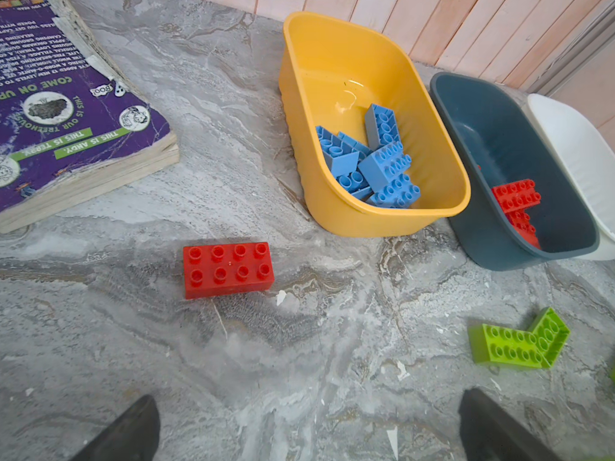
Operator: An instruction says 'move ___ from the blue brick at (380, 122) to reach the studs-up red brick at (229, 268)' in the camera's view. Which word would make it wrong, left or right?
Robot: right
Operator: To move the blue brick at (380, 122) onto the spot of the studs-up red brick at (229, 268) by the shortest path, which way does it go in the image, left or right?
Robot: left
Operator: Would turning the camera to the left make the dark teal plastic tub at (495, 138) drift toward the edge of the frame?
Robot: yes
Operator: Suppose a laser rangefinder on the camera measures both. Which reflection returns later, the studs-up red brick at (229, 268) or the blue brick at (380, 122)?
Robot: the blue brick
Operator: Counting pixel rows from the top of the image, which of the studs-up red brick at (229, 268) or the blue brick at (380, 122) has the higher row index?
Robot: the studs-up red brick
